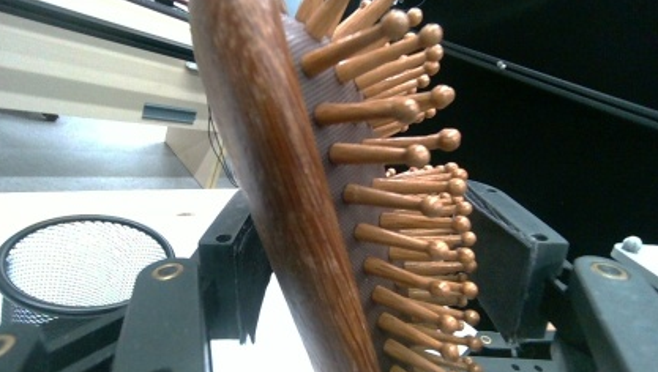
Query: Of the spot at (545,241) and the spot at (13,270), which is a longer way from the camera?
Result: The spot at (13,270).
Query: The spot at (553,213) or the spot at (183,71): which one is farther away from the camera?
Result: The spot at (183,71).
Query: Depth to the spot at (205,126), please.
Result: ~155.6 centimetres.
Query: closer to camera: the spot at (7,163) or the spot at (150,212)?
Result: The spot at (150,212).
